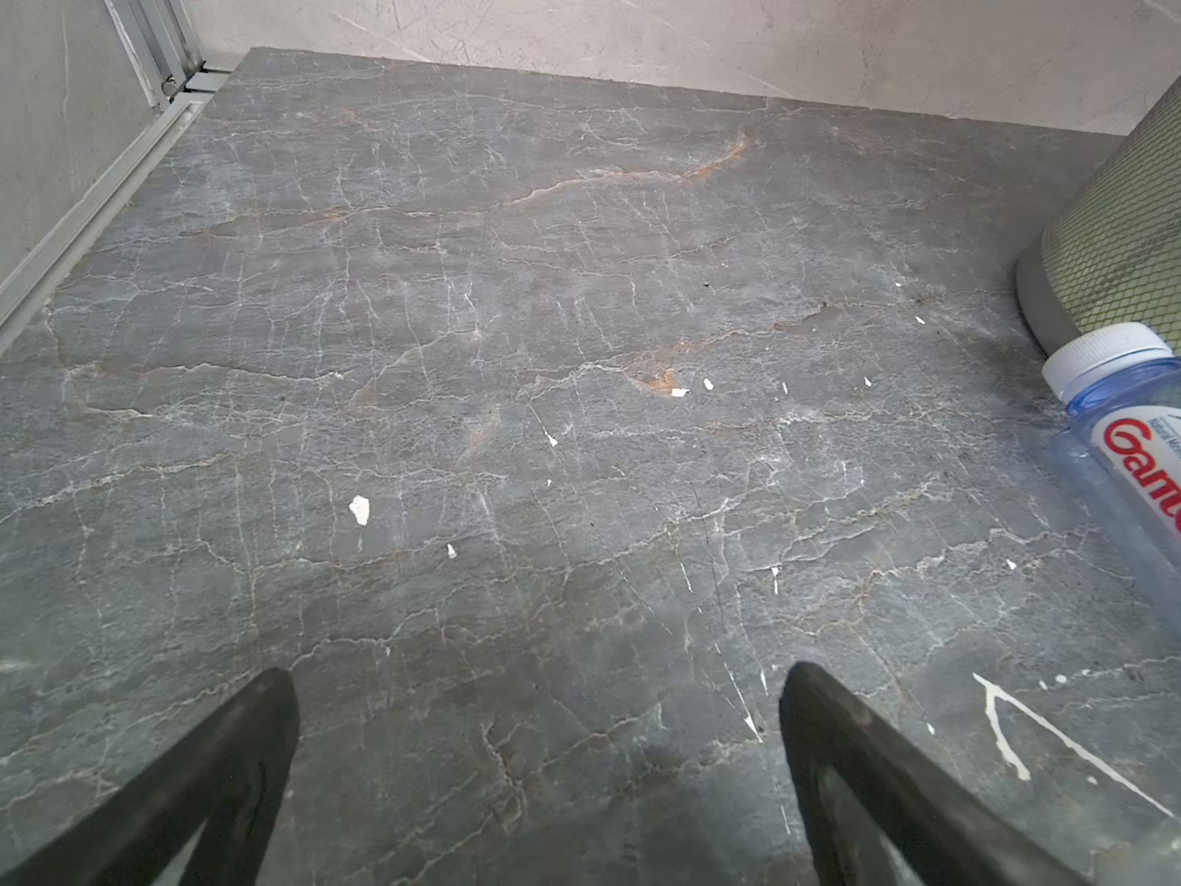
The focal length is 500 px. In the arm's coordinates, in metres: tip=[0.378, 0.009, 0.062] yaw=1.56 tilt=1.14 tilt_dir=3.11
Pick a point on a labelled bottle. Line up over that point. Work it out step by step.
Labelled bottle: pixel (1128, 472)
Where the gripper would land: (527, 747)
Error right in the picture ≈ 0.202 m
Error up in the picture ≈ 0.070 m
Picture right, in the arm's axes = (cos(yaw), sin(yaw)) = (cos(1.56), sin(1.56)) = (0.011, 1.000)
Picture up, in the arm's axes = (-sin(yaw), cos(yaw)) = (-1.000, 0.011)
Move = error right × picture right + error up × picture up = 0.202 × (0.011, 1.000) + 0.070 × (-1.000, 0.011) = (-0.068, 0.203) m
Target = tip + move = (0.378, 0.009) + (-0.068, 0.203) = (0.310, 0.212) m
Distance to move = √((-0.068)² + 0.203²) = 0.214 m
Lined up before the move (within 0.02 m)? 0.214 ≥ 0.02, so no
